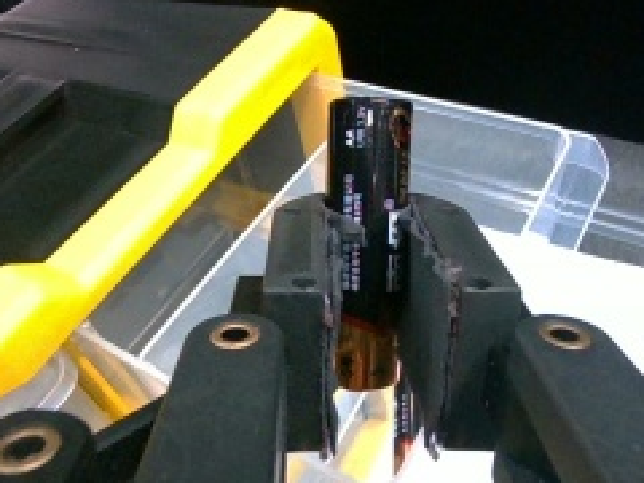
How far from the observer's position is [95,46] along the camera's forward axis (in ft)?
0.68

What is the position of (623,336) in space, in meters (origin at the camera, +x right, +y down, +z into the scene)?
(0.225, 0.071, 0.439)

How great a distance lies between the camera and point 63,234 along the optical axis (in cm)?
15.1

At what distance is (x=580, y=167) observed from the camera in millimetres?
163

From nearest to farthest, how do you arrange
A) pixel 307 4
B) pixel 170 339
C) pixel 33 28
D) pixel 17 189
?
1. pixel 170 339
2. pixel 17 189
3. pixel 33 28
4. pixel 307 4

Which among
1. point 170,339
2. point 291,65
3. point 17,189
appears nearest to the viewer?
point 170,339

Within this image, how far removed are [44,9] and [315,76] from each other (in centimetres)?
12.8

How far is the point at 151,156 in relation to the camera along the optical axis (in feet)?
0.56

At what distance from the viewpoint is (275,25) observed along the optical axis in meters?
0.20

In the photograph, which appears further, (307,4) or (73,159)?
(307,4)

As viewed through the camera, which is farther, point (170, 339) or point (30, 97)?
point (30, 97)

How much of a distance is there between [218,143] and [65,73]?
7.2cm

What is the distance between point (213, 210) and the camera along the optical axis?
289 millimetres

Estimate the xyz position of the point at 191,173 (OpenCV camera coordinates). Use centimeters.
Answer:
(-3.7, -1.9, 16.4)

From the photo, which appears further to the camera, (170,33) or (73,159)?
(170,33)

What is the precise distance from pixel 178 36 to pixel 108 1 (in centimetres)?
5.6

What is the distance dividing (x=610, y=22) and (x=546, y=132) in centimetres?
109.2

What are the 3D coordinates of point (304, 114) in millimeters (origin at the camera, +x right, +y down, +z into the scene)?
(-7, -48, 220)

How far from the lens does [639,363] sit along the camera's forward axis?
424mm

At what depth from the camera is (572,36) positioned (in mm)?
1135

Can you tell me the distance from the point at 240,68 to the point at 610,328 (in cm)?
37.8

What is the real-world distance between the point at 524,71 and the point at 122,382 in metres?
1.26

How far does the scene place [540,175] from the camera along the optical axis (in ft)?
0.59
